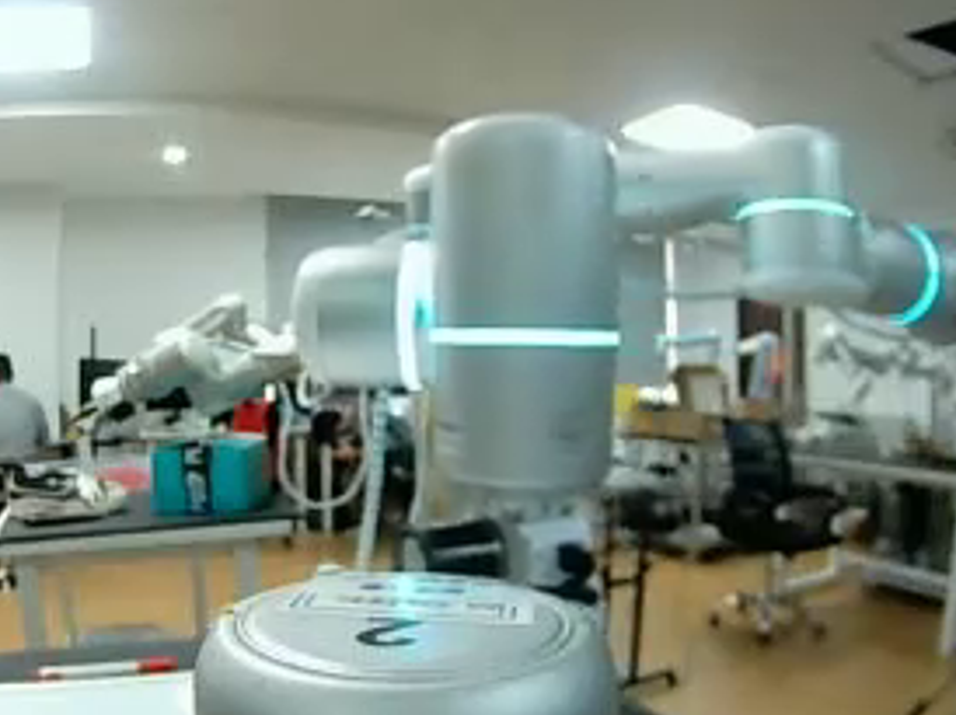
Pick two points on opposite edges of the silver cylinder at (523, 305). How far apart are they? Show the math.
True span ≈ 9.0 cm
Endpoints: (437, 305), (615, 305)
Span in pixels = 615 − 437 = 178 px
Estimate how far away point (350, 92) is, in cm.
362.7
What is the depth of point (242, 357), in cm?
168.5
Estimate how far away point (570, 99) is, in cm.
365.1
